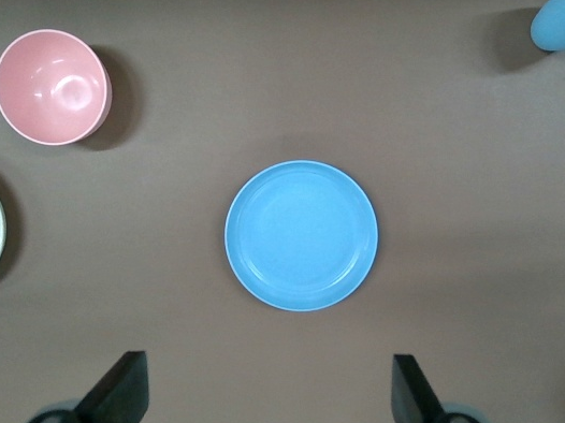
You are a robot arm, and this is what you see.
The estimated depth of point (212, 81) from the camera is 55cm.
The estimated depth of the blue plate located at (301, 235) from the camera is 56cm.
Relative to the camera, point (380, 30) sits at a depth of 53cm.
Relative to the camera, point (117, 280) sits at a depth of 58cm.
